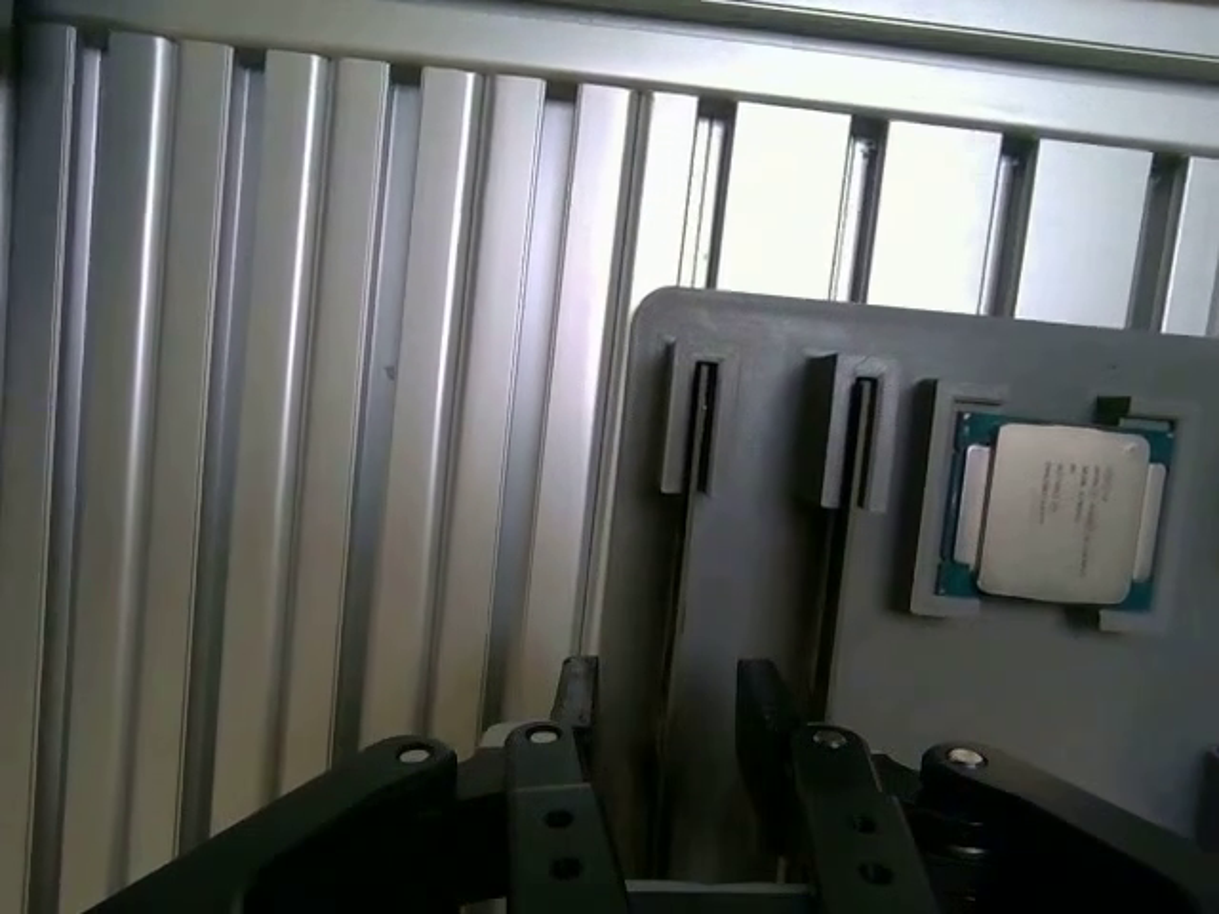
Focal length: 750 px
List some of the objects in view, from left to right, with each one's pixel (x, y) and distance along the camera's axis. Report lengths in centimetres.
- gray plastic tray: [779, 490]; 19.1 cm
- silver computer processor: [1065, 505]; 17.8 cm

